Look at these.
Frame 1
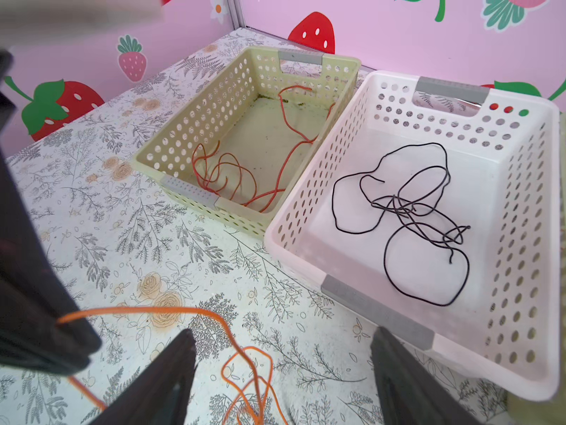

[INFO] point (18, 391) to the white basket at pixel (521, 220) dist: 20.9 inches.
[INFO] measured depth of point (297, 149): 15.2 inches.
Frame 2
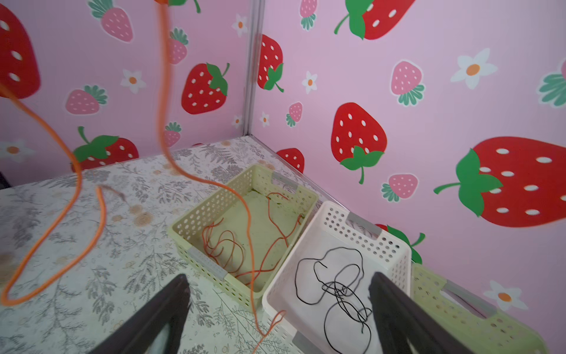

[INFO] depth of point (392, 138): 20.2 inches.
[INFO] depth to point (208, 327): 13.0 inches.
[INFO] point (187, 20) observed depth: 23.2 inches.
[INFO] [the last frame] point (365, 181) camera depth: 23.3 inches.
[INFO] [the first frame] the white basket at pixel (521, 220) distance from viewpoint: 8.9 inches.
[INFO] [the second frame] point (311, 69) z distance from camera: 24.9 inches.
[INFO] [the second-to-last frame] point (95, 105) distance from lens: 23.2 inches.
